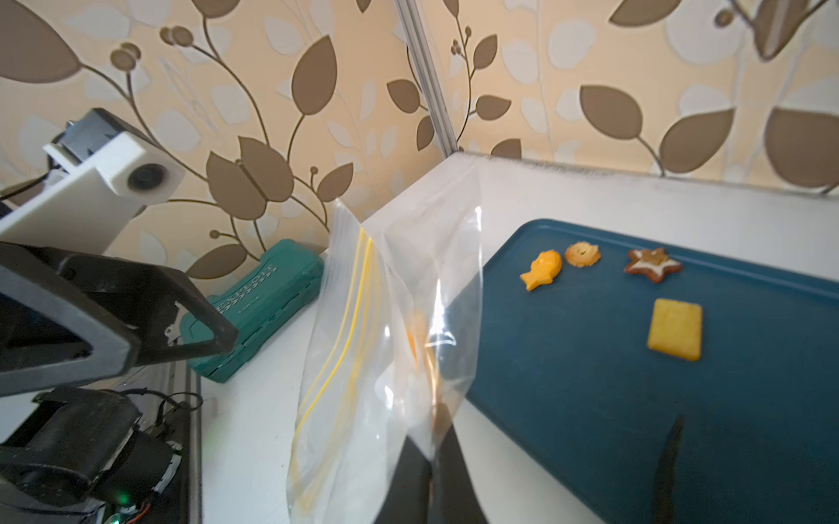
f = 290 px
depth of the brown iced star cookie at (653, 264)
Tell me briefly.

The depth is 31.9 cm.

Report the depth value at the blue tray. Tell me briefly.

Close to 26.3 cm.

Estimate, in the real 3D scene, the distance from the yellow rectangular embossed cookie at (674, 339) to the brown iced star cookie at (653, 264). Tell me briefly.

I get 8.6 cm.

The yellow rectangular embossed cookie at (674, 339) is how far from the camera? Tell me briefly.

It's roughly 26.3 cm from the lens.

